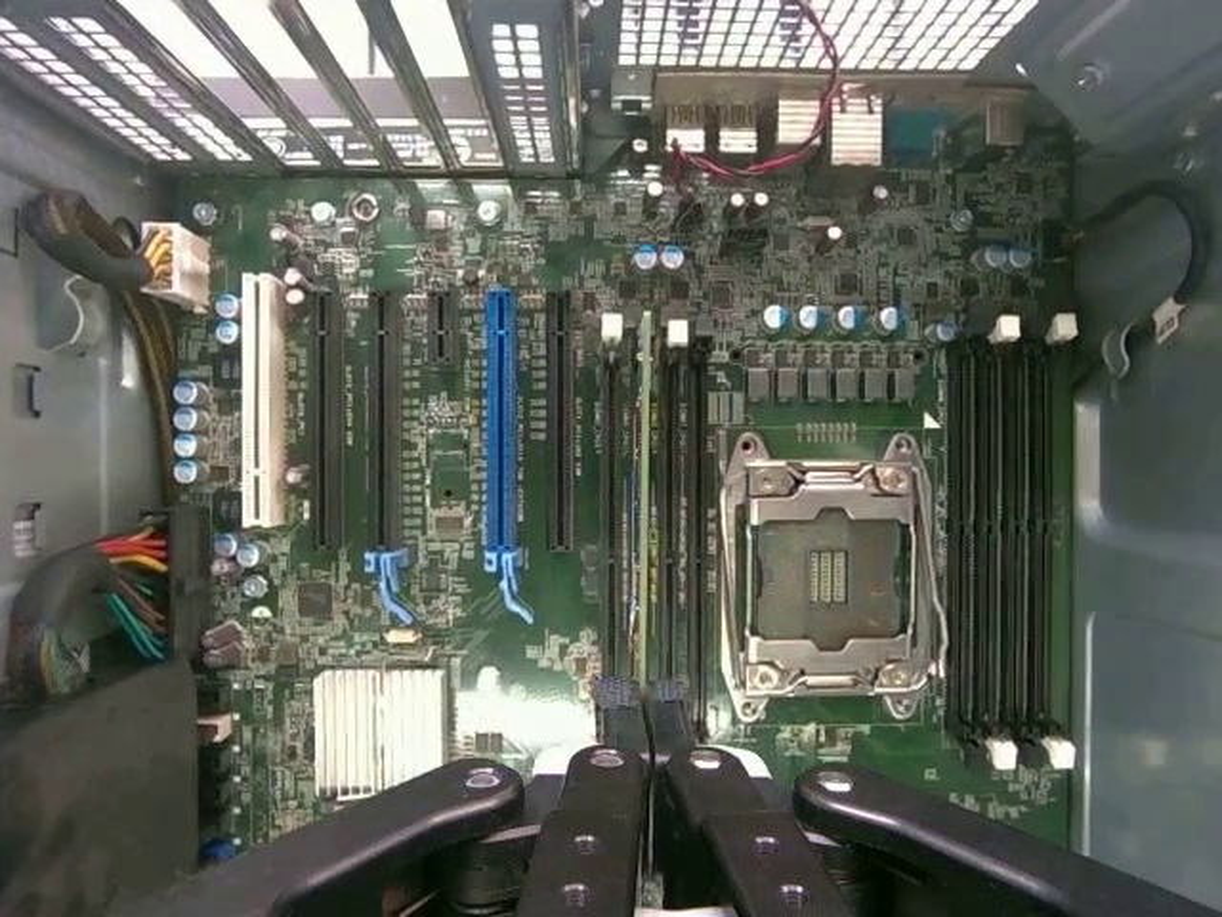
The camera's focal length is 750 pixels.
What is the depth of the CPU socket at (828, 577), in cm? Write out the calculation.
Actual size ≈ 8.3 cm
Opposite edges: (825, 461), (831, 694)
Size in the image = √((831 − 825)² + (694 − 461)²) = 233 px
Distance = focal length × actual size ÷ size in the image = 750 × 8.3 ÷ 233 = 26.7 cm
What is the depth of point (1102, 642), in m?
0.261
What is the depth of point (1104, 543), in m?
0.262
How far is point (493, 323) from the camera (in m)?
0.261
